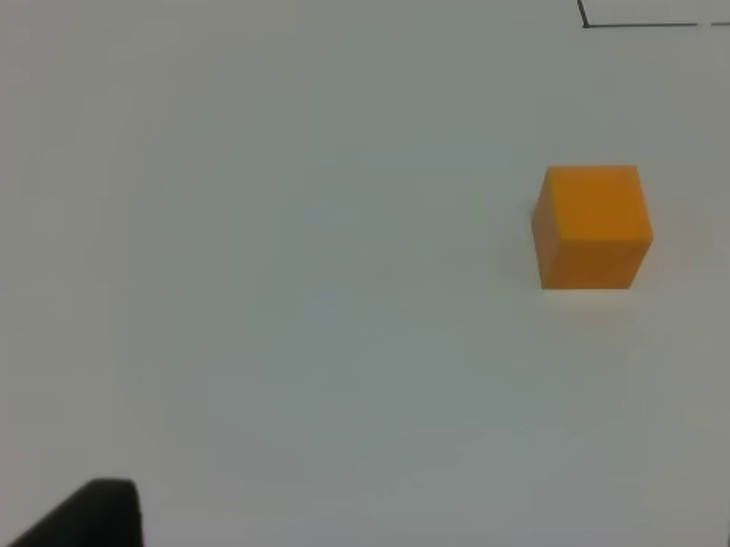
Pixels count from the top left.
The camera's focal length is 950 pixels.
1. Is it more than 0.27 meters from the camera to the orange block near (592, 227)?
yes
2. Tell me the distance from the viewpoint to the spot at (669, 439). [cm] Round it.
Somewhere near 37 centimeters.
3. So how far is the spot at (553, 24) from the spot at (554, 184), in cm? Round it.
It's about 15 centimeters.
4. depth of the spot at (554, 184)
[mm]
About 399 millimeters.
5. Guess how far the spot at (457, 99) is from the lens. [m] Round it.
Roughly 0.48 meters from the viewpoint.
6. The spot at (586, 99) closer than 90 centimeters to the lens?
yes
